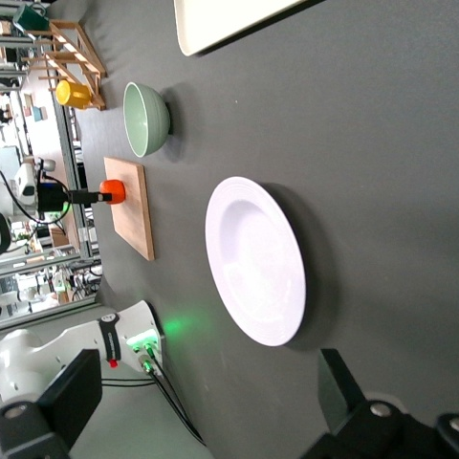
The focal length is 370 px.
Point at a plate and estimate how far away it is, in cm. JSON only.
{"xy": [254, 255], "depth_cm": 50.6}
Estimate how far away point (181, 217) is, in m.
0.724
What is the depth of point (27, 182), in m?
0.813
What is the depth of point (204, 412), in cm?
83.7
